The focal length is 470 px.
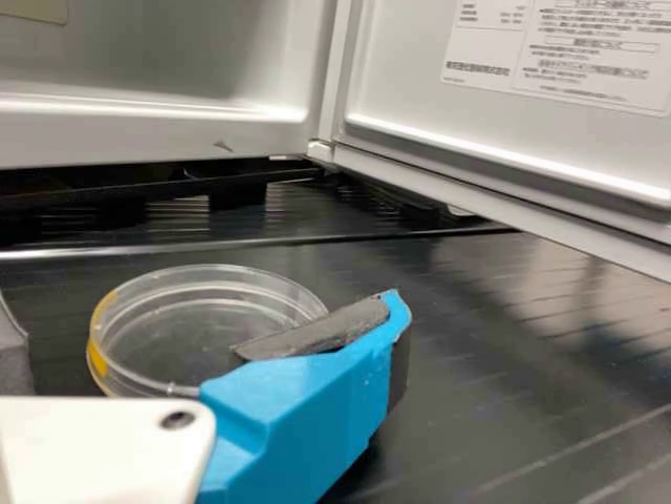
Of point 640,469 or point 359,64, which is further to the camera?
point 359,64

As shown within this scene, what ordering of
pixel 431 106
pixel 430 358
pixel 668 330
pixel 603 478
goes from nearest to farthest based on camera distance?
pixel 603 478 < pixel 430 358 < pixel 668 330 < pixel 431 106

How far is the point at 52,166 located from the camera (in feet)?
0.904

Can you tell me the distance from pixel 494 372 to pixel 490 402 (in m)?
0.025

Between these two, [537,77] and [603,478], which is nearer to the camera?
[603,478]

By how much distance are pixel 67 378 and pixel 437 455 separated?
0.138 m

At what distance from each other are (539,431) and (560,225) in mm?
159

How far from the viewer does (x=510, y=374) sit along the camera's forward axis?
0.733 ft

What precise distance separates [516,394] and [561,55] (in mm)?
206

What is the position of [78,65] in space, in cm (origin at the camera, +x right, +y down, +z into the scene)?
(-29.9, -21.5, 55.8)

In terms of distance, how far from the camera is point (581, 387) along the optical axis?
222 mm

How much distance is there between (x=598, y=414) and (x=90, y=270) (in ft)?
0.848

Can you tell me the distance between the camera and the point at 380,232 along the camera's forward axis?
39.4 cm

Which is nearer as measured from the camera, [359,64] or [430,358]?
[430,358]

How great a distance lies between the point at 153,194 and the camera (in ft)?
1.072

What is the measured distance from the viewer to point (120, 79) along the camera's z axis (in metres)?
0.581

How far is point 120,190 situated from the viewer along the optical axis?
30.4 cm

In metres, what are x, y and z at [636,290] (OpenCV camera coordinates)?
(0.226, 0.031, 0.352)

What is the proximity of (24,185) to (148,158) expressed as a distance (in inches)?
3.16

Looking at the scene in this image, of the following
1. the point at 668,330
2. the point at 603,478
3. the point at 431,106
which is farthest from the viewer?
the point at 431,106

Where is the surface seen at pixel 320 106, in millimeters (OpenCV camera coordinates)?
(-12, -141, 469)

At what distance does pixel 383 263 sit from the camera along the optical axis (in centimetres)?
33.0

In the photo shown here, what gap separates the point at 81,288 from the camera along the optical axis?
239 mm
